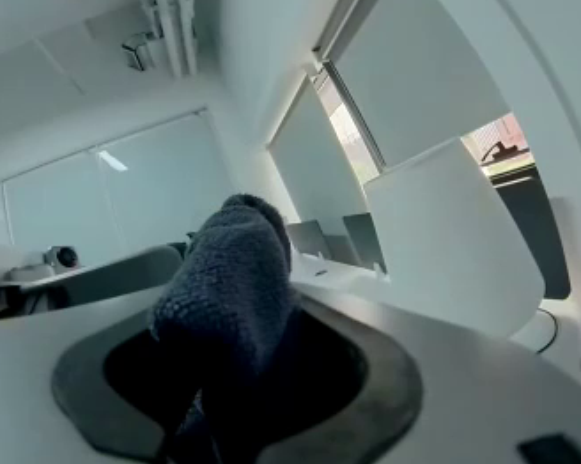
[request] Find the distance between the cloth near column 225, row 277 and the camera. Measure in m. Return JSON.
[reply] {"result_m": 0.078}
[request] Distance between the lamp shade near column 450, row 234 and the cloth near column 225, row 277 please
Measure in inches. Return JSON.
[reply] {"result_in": 8.7}
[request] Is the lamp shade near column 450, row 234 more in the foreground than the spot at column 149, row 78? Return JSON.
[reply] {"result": true}
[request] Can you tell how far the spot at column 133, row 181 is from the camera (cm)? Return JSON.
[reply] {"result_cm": 243.1}
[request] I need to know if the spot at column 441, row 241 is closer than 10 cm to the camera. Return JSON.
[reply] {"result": false}
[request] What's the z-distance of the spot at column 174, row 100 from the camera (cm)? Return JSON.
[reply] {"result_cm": 251.7}
